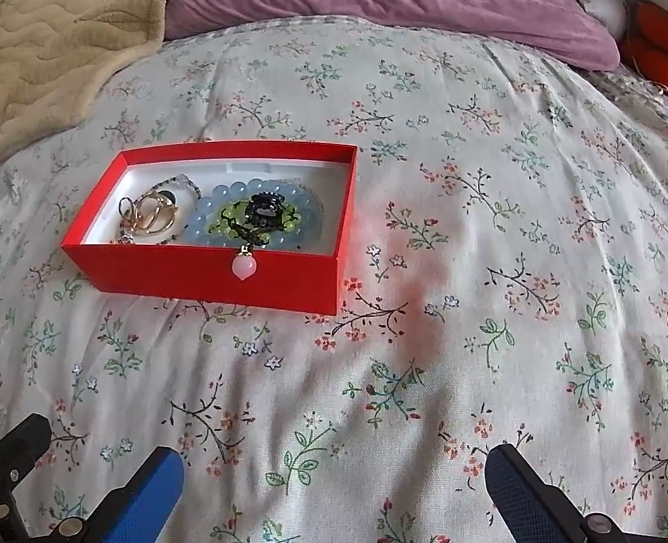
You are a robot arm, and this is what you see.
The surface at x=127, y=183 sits 24 cm from the camera.
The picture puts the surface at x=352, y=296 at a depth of 22 cm.
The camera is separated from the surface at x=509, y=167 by 28 cm.
